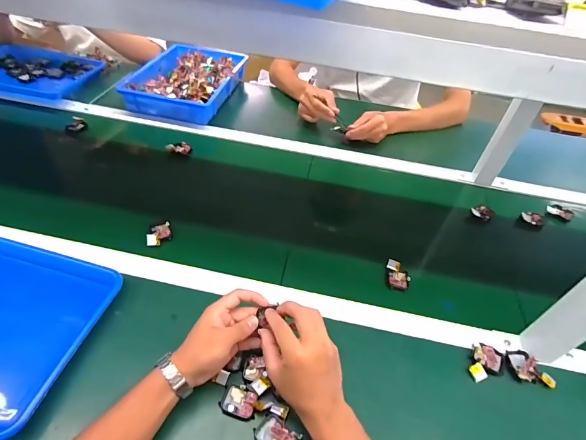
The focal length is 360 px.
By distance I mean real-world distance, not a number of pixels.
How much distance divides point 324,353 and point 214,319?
0.461 ft

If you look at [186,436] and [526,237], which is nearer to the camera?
[186,436]

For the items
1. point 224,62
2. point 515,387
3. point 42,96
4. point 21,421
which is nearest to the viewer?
point 21,421

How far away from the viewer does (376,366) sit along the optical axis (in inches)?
21.85

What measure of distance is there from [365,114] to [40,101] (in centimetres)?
79.4

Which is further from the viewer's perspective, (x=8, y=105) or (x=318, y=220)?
(x=318, y=220)

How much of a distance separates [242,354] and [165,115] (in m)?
0.666

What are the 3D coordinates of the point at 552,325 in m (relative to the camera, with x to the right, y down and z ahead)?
(0.363, 0.148, 0.510)

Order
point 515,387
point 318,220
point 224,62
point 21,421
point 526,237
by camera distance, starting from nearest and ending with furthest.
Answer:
point 21,421 < point 515,387 < point 526,237 < point 224,62 < point 318,220

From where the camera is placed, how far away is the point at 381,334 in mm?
569

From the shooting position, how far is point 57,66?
1.002m

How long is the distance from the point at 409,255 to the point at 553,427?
767mm

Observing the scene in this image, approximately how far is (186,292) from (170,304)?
3.0 cm

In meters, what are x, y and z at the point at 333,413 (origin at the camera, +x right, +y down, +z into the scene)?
(0.044, 0.215, 0.392)

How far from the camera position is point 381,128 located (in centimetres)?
88.1

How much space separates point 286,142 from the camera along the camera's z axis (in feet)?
2.858

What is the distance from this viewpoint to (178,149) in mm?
812

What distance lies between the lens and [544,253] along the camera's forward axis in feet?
2.465

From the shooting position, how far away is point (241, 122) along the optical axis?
1110mm

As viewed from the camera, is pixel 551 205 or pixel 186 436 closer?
pixel 186 436

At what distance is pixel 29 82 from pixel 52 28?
335 mm

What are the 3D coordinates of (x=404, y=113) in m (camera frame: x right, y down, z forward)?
(0.284, -0.271, 0.941)

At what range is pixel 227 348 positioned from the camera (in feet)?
1.413
